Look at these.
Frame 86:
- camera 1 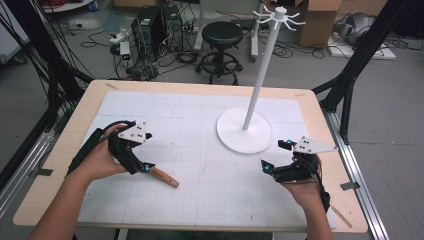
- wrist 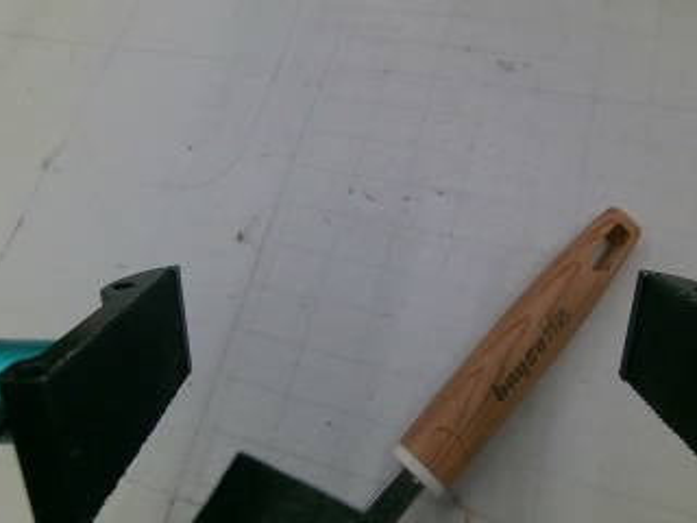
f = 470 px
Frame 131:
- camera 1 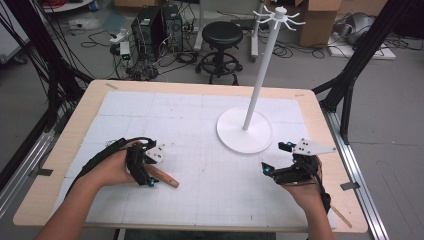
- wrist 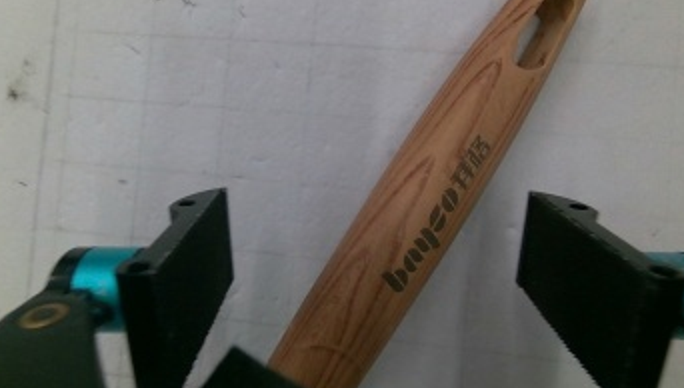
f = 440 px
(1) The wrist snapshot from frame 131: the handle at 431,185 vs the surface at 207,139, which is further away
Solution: the surface at 207,139
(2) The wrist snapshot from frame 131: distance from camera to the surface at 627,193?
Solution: 11.2 centimetres
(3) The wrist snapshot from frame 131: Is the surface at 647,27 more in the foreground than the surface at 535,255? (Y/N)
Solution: N
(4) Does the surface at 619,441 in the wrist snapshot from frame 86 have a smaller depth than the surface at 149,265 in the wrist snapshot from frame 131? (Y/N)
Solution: N
